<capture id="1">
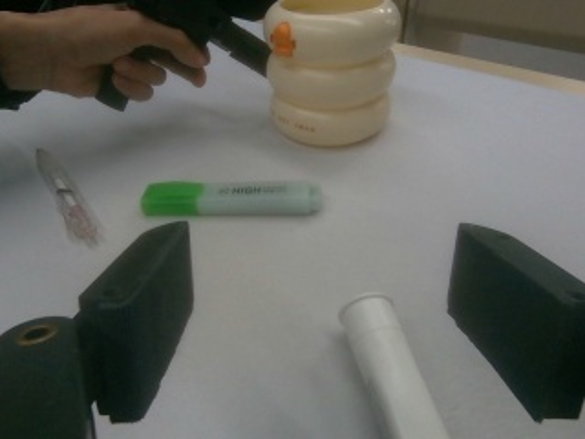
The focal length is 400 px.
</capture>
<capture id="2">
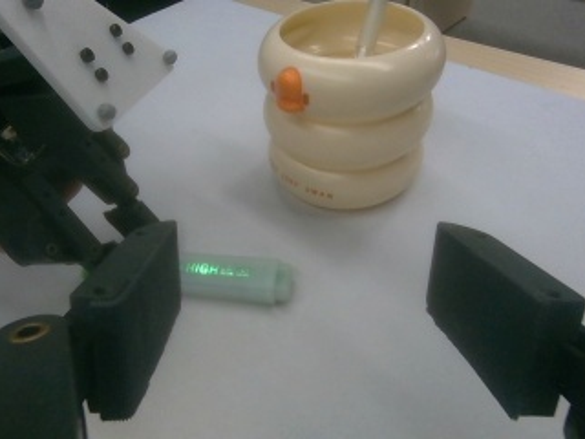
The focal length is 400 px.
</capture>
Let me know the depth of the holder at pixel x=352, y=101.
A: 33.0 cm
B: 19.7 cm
B
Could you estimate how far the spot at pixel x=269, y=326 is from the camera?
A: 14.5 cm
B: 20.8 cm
B
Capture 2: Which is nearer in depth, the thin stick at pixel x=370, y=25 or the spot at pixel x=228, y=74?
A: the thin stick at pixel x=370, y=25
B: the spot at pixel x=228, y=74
A
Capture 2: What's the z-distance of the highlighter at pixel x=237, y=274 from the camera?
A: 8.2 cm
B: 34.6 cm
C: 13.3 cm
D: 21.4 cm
D
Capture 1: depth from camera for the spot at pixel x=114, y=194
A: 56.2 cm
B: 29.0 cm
B
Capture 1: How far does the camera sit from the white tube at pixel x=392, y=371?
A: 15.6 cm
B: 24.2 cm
A
